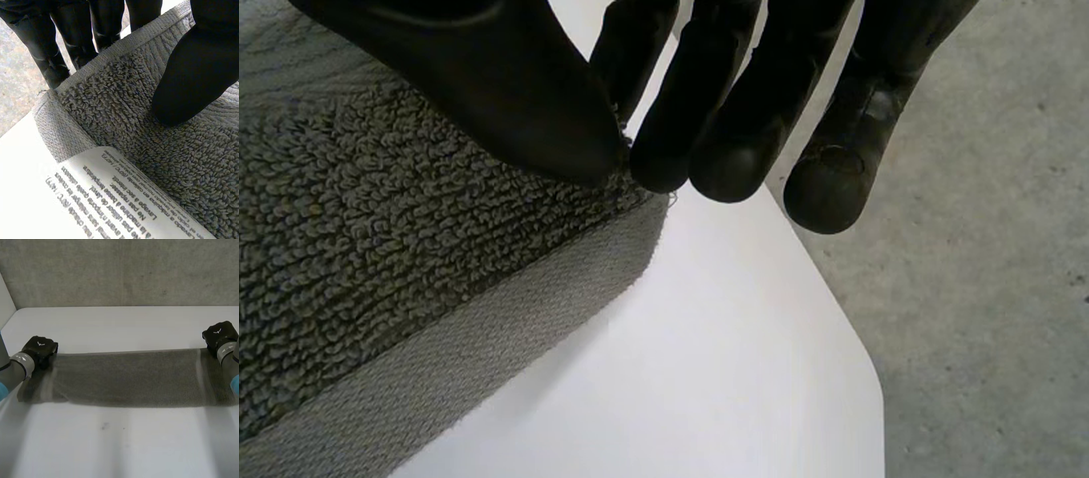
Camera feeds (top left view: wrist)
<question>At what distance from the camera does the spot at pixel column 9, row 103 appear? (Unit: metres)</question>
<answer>0.509 metres.</answer>
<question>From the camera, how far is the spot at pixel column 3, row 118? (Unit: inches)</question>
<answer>20.2 inches.</answer>
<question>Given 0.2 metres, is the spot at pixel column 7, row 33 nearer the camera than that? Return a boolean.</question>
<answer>False</answer>
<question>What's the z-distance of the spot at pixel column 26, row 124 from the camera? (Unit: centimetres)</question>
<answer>48.2 centimetres.</answer>
